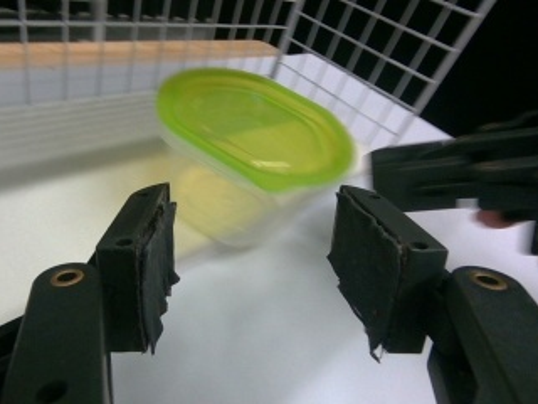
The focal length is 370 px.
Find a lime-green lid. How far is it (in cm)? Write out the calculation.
Location: (261, 130)
Edges: (172, 77), (339, 175)
Size in the image = √((339 − 172)² + (175 − 77)²) = 194 px
True size ≈ 10.2 cm
Distance from the camera = focal length × true size / size in the image = 370 × 10.2 / 194 = 19.5 cm
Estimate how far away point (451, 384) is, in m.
0.066
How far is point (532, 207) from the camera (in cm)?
14.9
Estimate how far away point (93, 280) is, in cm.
7.0
